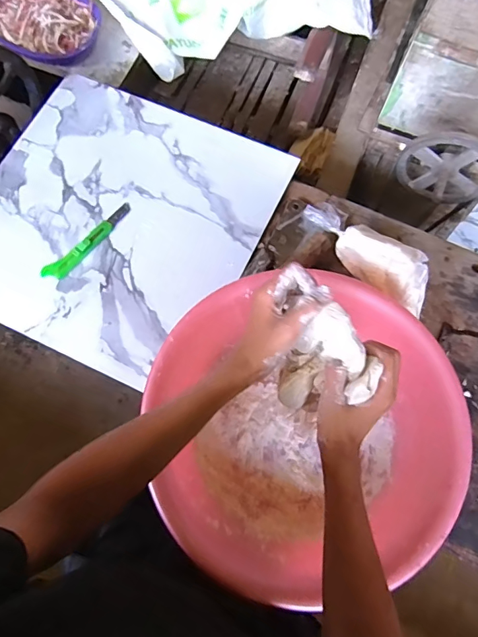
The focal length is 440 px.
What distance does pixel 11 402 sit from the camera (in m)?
1.487

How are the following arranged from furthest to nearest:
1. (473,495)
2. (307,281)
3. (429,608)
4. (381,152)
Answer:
(429,608) > (381,152) > (473,495) > (307,281)

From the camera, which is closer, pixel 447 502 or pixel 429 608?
pixel 447 502

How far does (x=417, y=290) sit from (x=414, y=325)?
8.5 cm

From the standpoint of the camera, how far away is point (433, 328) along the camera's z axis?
73.1cm

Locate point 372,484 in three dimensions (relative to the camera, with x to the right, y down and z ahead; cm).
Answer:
(19.6, 24.5, 64.5)

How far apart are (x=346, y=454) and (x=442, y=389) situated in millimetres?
203

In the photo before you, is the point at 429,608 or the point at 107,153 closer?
the point at 107,153

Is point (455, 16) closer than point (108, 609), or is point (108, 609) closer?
point (108, 609)

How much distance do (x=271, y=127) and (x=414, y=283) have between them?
34.08 inches

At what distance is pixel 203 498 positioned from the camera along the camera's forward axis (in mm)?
595

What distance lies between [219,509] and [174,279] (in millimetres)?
365

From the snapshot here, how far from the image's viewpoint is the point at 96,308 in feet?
2.360

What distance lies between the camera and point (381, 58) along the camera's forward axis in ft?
3.970

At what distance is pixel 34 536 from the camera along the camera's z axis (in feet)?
1.151

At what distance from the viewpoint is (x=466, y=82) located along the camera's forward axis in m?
0.894

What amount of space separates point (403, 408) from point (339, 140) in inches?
28.79

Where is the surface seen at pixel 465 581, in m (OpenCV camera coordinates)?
(0.721, 0.839, 1.387)

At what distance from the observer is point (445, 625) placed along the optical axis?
1.360m

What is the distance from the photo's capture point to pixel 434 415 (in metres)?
0.587

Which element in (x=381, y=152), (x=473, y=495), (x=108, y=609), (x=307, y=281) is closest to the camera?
(x=108, y=609)

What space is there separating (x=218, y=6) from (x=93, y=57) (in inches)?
13.91

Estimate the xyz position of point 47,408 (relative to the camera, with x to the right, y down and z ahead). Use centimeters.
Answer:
(-65.3, 30.8, 149.2)
